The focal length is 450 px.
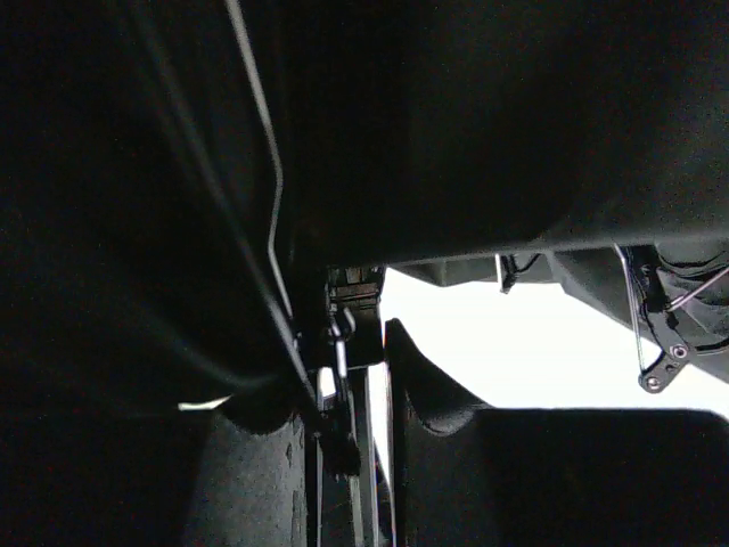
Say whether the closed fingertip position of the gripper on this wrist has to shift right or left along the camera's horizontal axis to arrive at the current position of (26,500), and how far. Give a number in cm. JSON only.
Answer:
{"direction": "left", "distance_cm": 2.1}

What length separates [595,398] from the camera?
0.655 meters

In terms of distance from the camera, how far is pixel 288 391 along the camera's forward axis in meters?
0.088

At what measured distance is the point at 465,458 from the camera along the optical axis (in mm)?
46

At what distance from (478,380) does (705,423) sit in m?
0.758

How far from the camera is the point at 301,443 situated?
0.293 feet

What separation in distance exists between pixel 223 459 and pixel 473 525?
0.030m

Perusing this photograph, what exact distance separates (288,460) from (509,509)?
43 mm

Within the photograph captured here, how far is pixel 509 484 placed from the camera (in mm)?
40

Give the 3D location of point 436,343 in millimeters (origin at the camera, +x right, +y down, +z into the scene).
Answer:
(125, 115, 752)

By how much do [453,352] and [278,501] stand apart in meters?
0.714

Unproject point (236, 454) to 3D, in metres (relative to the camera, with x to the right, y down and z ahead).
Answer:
(-0.013, 0.018, 0.046)

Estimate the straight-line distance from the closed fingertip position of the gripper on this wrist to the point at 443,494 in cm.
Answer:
9.3

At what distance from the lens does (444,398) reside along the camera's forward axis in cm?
8.2

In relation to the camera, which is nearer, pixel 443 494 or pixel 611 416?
pixel 611 416

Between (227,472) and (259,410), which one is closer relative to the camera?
(227,472)

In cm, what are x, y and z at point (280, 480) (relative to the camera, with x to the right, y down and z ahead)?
(-1.2, 3.1, 6.7)

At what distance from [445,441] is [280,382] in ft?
0.160

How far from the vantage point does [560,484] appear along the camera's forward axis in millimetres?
32

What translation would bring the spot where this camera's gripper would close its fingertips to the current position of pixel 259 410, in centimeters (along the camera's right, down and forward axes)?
(-1.6, 0.6, -7.2)

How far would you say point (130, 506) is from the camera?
3.1cm

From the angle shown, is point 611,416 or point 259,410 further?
point 259,410

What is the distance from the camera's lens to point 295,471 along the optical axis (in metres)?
0.082
